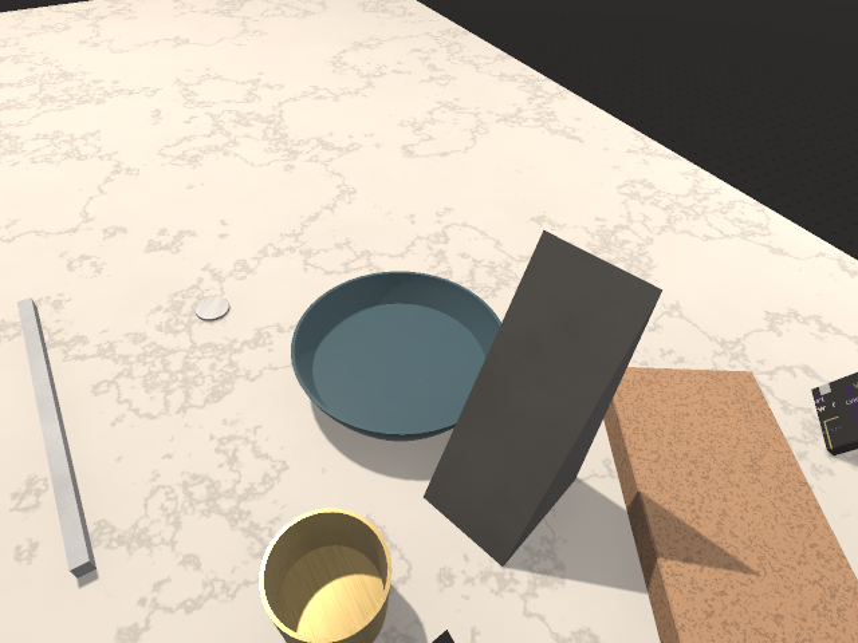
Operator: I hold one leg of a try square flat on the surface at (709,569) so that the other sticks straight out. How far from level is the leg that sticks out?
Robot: 90°.
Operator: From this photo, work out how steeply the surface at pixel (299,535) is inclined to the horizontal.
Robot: 87°.
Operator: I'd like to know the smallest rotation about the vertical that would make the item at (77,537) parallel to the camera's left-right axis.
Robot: 57°.
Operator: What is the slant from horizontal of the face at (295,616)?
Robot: 0°.
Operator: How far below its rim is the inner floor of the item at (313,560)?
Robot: 3.0 centimetres.
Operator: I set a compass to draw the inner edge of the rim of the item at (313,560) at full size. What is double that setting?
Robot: 4.8 centimetres.
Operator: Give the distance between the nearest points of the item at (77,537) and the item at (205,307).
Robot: 8.8 centimetres.
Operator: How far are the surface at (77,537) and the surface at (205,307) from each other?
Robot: 16.0 centimetres.
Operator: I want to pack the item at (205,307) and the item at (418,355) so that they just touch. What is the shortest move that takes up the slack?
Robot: 6.5 centimetres.
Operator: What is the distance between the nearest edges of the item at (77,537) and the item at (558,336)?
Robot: 15.4 centimetres.
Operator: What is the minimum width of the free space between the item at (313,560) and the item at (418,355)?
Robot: 4.8 centimetres.
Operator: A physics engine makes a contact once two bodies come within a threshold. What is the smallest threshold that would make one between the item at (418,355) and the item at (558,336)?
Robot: 0.3 centimetres.
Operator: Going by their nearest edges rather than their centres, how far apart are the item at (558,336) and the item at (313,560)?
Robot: 4.1 centimetres.
